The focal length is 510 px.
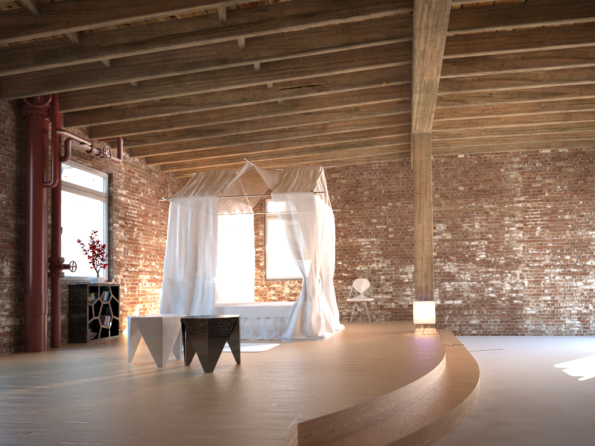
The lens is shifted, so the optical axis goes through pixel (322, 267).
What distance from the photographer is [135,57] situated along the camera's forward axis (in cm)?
591

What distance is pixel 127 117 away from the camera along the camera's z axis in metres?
7.18

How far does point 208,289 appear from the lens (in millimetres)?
7518

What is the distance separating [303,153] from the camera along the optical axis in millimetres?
9769

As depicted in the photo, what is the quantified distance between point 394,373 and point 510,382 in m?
1.78

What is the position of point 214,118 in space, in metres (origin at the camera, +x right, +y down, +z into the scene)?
(-1.62, -2.21, 7.60)

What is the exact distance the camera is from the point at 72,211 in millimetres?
7626

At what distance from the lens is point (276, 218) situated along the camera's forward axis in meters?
11.2

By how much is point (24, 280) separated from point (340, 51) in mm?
4776

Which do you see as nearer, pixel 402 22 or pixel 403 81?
pixel 402 22

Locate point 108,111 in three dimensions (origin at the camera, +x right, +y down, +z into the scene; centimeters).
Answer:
(-304, -220, 723)

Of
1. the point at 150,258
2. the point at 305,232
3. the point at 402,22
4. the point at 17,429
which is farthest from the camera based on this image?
the point at 150,258

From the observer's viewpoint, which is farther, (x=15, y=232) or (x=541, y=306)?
(x=541, y=306)

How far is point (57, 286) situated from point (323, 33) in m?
4.65

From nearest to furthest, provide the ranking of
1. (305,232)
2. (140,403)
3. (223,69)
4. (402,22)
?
1. (140,403)
2. (402,22)
3. (223,69)
4. (305,232)

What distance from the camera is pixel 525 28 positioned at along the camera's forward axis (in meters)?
5.77

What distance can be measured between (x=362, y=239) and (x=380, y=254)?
0.50 m

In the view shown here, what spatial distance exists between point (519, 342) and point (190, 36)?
7.15 meters

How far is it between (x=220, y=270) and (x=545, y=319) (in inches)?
252

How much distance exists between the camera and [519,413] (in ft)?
13.7

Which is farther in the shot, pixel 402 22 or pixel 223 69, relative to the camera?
pixel 223 69

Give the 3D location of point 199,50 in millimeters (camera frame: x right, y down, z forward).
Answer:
(-1404, -2446, 5787)

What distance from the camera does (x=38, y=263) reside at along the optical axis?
6.38 m
